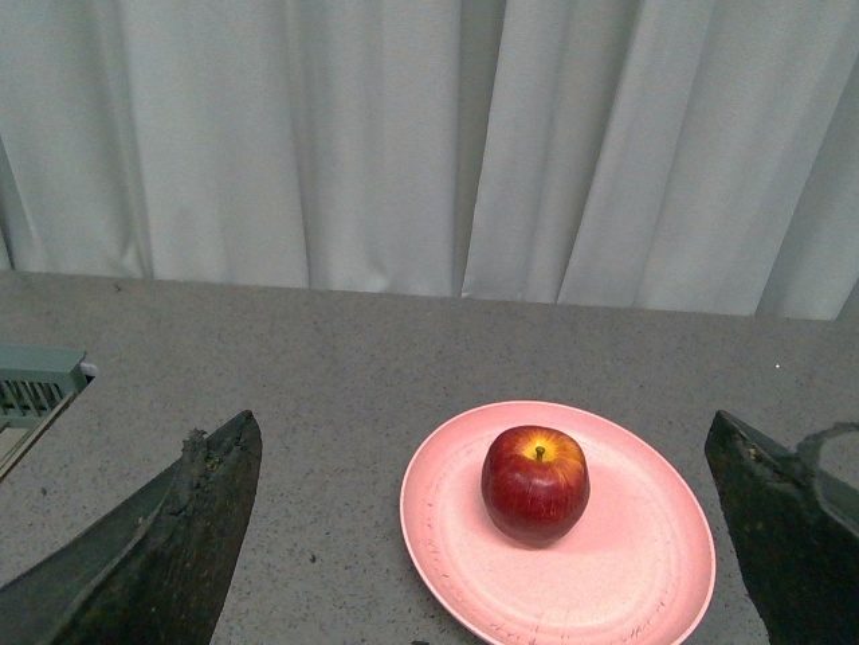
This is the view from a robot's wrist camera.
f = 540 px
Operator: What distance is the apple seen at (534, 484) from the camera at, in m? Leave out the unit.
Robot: 0.355
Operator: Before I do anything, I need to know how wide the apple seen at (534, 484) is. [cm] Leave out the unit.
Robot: 7.3
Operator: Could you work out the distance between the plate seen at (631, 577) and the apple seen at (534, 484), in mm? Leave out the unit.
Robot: 104
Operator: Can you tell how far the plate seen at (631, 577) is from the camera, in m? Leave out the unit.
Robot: 0.375
